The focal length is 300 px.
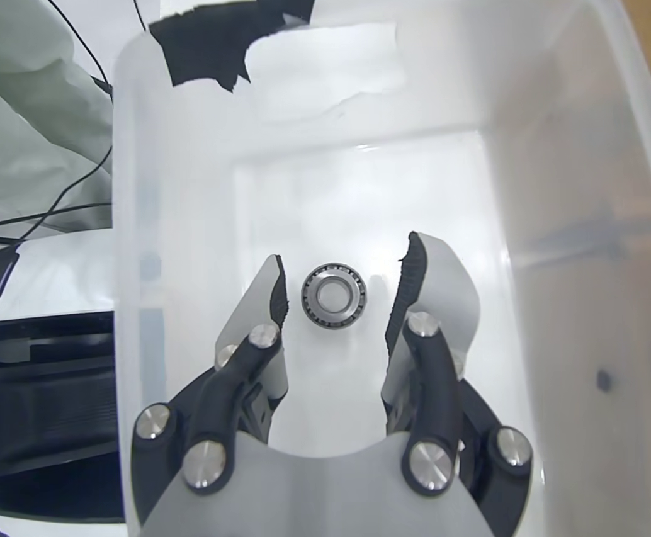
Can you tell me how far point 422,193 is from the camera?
18.8cm

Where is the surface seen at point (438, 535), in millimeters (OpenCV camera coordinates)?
(19, 45, 49)

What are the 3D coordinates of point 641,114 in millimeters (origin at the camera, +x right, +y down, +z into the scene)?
(109, -53, 89)

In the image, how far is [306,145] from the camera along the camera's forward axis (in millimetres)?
194

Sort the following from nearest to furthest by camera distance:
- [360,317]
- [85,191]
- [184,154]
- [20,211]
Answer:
[184,154] → [360,317] → [20,211] → [85,191]

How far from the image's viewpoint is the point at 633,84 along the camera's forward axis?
0.090m

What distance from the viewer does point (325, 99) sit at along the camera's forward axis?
201 mm

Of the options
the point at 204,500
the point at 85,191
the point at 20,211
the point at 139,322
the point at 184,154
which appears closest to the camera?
the point at 204,500

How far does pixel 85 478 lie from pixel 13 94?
1.991 ft

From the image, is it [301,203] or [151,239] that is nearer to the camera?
[151,239]

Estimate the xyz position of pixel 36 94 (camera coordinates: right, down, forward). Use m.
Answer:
(-0.454, -0.271, 0.430)

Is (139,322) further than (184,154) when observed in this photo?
No

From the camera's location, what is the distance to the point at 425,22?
11.0 centimetres

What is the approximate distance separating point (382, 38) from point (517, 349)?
22.8 cm

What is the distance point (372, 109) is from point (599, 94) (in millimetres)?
103

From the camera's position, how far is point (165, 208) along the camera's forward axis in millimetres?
127

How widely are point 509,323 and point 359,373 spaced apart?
0.096 meters

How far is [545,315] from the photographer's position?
0.159 m

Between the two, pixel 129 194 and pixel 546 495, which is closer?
pixel 129 194

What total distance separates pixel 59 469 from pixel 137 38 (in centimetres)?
65.3

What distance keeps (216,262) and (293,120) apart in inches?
3.95

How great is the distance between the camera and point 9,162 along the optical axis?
0.378 metres

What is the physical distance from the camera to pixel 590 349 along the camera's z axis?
127 mm
